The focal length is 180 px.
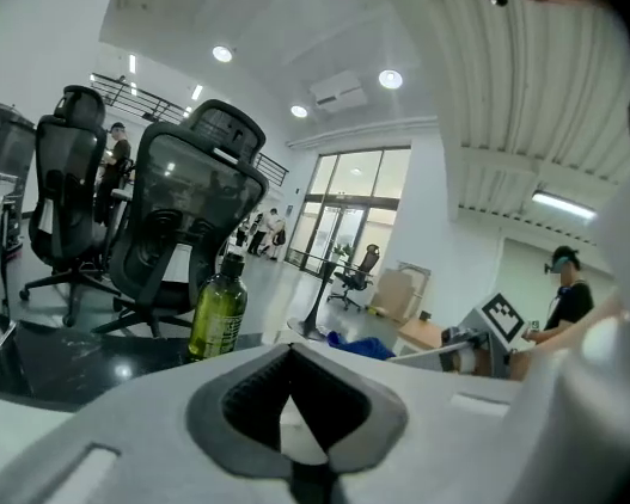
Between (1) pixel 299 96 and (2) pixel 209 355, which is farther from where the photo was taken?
(1) pixel 299 96

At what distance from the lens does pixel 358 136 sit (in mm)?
5123

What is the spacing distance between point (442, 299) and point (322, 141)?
5.818 meters

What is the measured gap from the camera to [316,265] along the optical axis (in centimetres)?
532.3

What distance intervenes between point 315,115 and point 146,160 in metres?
6.603

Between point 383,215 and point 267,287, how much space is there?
11.896 ft

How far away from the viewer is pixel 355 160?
552.4 centimetres

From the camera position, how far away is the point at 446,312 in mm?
3203

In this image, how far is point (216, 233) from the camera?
0.712 m

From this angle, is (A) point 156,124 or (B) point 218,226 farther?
(B) point 218,226

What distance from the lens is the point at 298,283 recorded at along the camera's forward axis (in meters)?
3.704

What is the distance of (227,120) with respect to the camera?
486mm

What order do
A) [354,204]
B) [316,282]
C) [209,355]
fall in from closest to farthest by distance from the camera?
[209,355] < [316,282] < [354,204]

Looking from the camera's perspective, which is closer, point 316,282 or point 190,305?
point 190,305

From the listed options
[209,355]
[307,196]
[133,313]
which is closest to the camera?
[209,355]

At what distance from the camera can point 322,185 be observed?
6.056 meters

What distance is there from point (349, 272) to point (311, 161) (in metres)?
4.725

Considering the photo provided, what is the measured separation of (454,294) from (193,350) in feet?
14.133

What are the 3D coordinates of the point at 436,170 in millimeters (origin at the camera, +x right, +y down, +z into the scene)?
(2940, -1947, 3795)

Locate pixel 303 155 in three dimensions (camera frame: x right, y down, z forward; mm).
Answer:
(-394, -3728, 6536)

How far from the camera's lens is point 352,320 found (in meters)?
2.632

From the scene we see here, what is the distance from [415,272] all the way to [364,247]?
1526 mm

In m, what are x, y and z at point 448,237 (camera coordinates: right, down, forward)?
(2.857, -0.334, 3.474)
